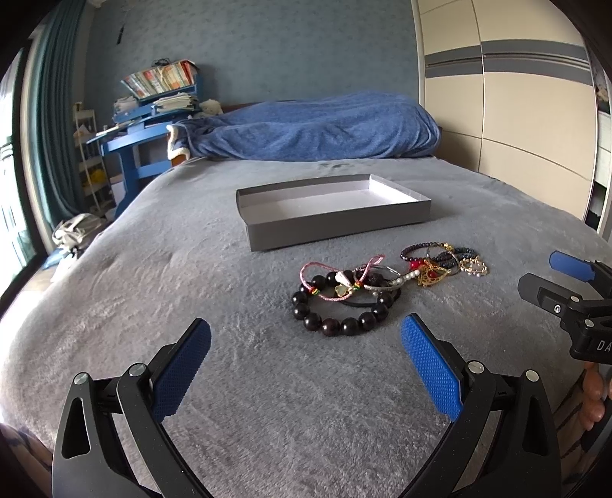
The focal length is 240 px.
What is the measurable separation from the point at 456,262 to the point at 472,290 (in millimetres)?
56

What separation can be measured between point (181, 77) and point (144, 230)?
1.62 m

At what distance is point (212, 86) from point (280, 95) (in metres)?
0.56

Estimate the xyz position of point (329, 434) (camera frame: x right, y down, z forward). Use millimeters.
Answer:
(13, 99, 100)

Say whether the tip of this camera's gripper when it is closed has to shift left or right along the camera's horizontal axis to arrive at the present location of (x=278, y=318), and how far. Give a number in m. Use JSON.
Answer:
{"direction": "left", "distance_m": 0.022}

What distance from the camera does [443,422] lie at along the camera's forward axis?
9.3 centimetres

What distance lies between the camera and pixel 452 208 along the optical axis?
414 millimetres

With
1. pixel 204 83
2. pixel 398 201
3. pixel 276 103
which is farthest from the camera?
pixel 204 83

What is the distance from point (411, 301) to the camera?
7.74 inches

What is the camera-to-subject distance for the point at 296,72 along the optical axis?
1474mm

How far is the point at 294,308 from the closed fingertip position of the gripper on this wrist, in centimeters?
6.0

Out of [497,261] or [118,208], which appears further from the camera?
[118,208]

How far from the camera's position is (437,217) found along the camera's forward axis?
372 millimetres

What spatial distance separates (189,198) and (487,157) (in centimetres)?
172.3

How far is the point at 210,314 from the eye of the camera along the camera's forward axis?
190 millimetres

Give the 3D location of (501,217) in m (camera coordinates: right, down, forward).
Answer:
(0.424, -0.078, 0.377)

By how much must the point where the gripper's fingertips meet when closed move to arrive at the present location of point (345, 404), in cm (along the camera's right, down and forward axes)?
(2.4, 5.4, -1.3)

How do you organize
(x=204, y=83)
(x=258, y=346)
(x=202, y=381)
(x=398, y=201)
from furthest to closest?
(x=204, y=83) → (x=398, y=201) → (x=258, y=346) → (x=202, y=381)

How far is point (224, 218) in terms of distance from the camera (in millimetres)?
390

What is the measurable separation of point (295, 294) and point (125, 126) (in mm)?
1701

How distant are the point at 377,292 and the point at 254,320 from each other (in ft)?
0.35

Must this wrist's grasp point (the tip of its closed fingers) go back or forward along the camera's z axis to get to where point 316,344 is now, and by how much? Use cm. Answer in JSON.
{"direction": "forward", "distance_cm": 3.3}

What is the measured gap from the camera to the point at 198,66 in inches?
50.79

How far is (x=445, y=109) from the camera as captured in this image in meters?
1.43

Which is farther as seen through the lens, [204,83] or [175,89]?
[204,83]

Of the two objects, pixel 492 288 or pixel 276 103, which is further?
pixel 276 103

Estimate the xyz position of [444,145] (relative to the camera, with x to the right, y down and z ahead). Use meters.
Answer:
(1.155, -0.896, 1.574)
